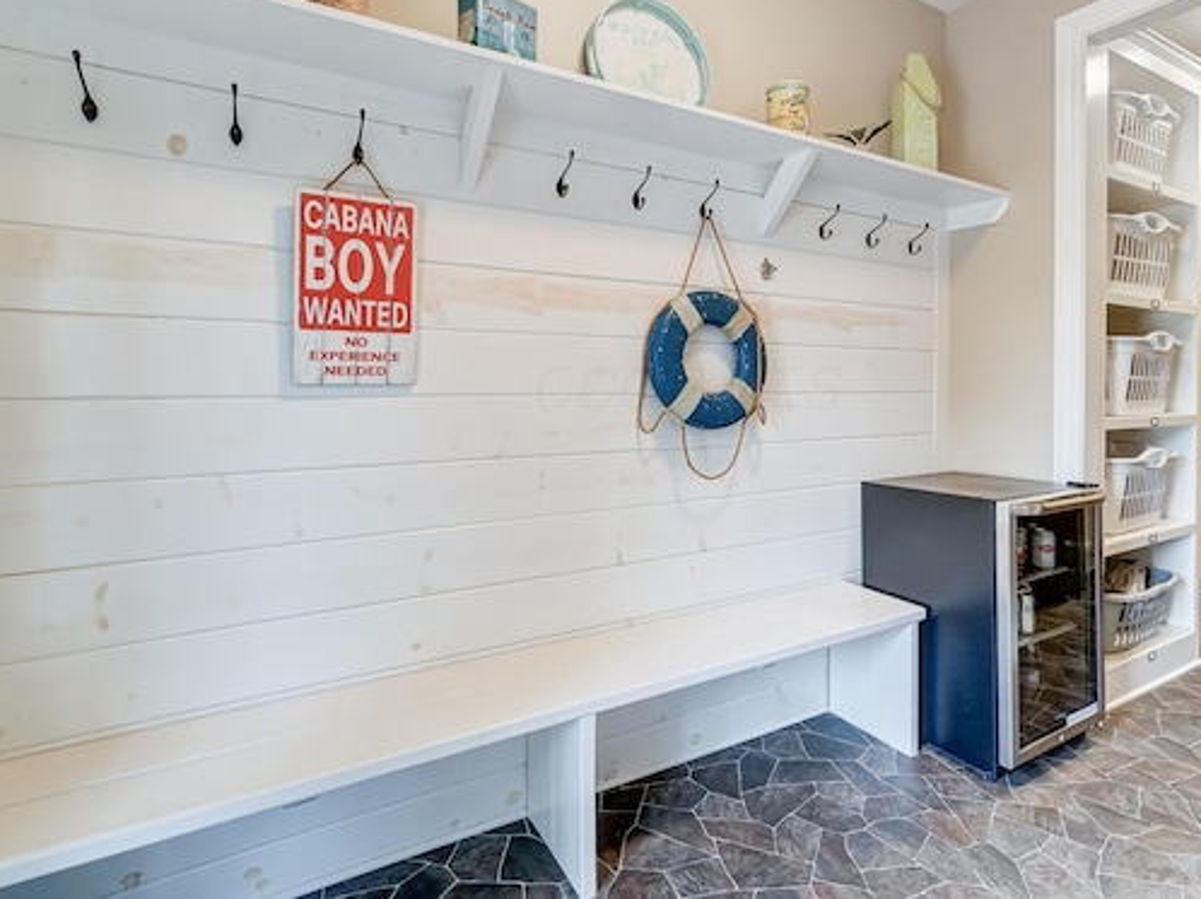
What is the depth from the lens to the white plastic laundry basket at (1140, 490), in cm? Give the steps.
Edge pixels: (1144, 449), (1143, 527)
Real size across the line of sight ≈ 28.4 cm
Apparent size = √((1144 - 1143)² + (527 - 449)²) = 78 px
Focal length ≈ 680 px
Distance from the camera = focal length · real size / apparent size = 680 · 28.4 / 78 = 247.6 cm
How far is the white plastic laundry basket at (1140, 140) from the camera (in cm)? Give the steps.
Edge pixels: (1153, 93), (1153, 179)
Real size across the line of sight ≈ 31.5 cm
Apparent size = 179 - 93 = 86 px
Distance from the camera = focal length · real size / apparent size = 680 · 31.5 / 86 = 249.1 cm
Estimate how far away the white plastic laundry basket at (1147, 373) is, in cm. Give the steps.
Edge pixels: (1153, 330), (1153, 414)
Real size across the line of sight ≈ 30.0 cm
Apparent size = 414 - 330 = 84 px
Distance from the camera = focal length · real size / apparent size = 680 · 30.0 / 84 = 242.9 cm
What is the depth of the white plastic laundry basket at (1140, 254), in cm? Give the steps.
Edge pixels: (1148, 210), (1148, 297)
Real size across the line of sight ≈ 31.4 cm
Apparent size = 297 - 210 = 87 px
Distance from the camera = focal length · real size / apparent size = 680 · 31.4 / 87 = 245.4 cm
